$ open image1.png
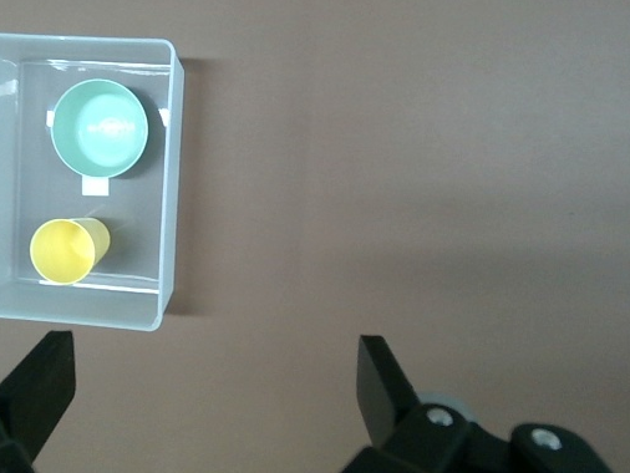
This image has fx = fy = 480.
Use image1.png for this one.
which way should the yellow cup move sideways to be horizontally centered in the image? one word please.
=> right
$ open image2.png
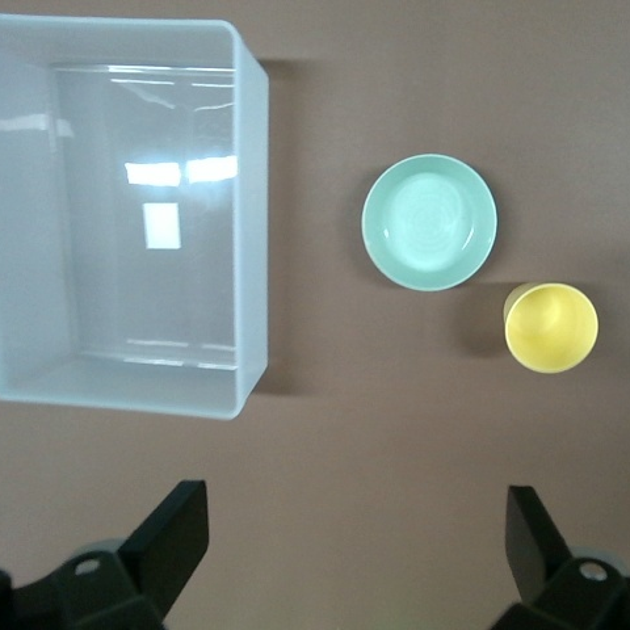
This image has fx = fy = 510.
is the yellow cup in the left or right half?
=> right
